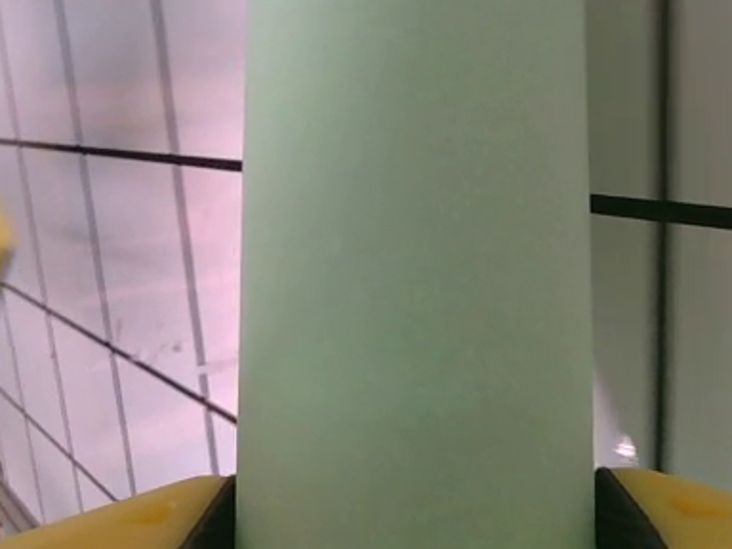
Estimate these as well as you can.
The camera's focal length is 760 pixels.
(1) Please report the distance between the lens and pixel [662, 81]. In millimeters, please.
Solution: 131 mm
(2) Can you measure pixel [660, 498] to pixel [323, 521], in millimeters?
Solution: 36 mm
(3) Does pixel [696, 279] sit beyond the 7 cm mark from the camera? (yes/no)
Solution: yes
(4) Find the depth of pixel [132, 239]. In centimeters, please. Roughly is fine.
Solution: 34 cm
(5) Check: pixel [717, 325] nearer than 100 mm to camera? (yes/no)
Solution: no
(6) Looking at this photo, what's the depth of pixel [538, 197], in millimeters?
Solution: 72 mm
